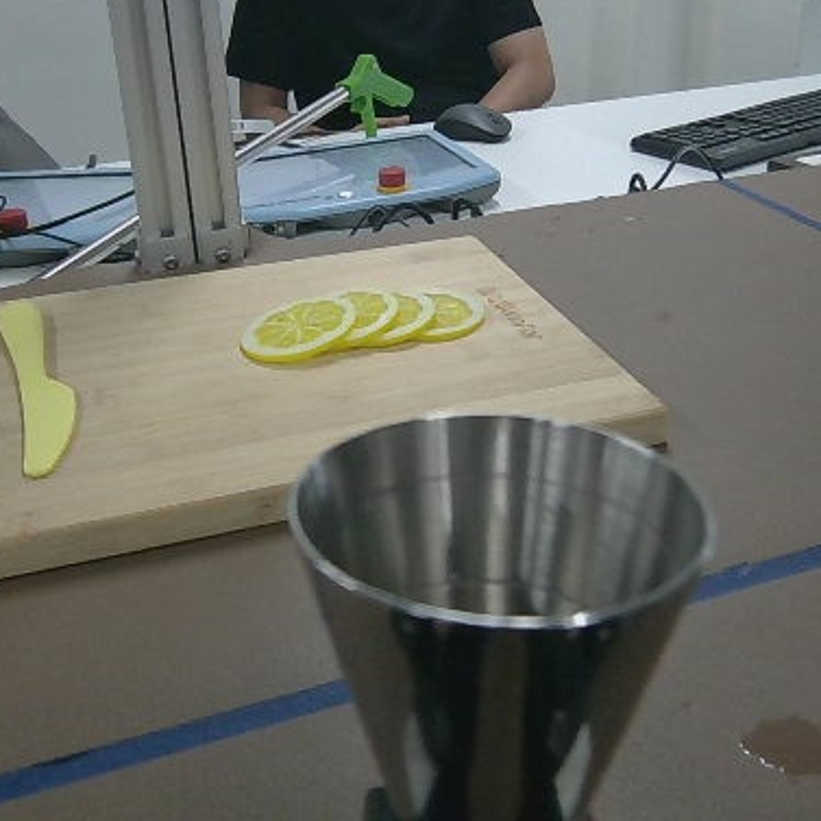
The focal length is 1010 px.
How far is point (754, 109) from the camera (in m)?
1.332
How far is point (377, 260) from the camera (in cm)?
60.3
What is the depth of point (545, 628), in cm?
9.5
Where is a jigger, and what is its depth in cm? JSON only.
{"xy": [506, 565], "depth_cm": 14.1}
